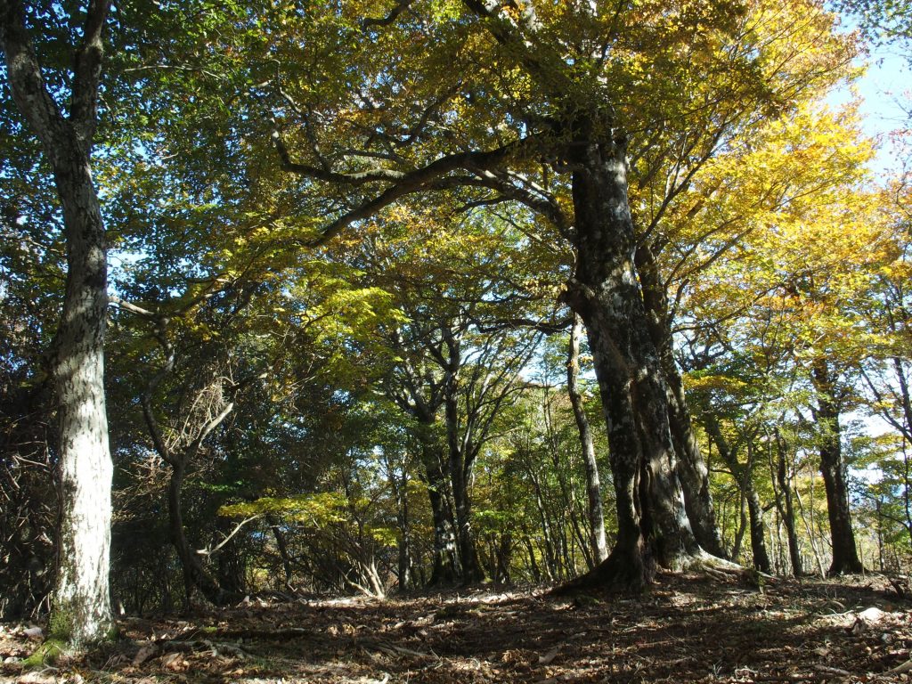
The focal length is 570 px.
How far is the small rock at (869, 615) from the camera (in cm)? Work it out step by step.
Endpoints: (856, 615), (884, 615)
Physical span ≈ 19.8 cm
Apparent span = 884 - 856 = 28 px
Depth = focal length * physical span / apparent span = 570 * 19.8 / 28 = 403.1 cm
